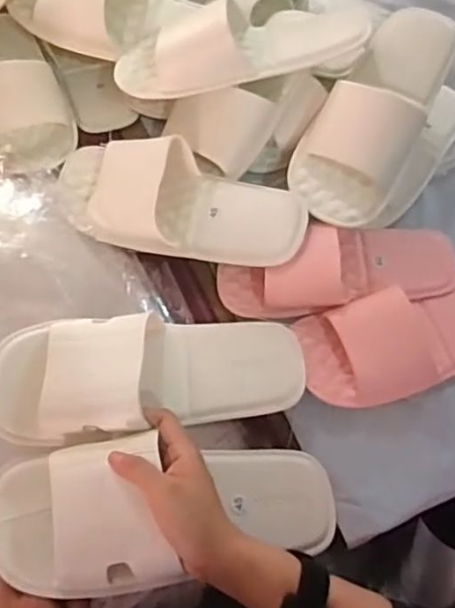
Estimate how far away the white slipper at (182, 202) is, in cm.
59.6
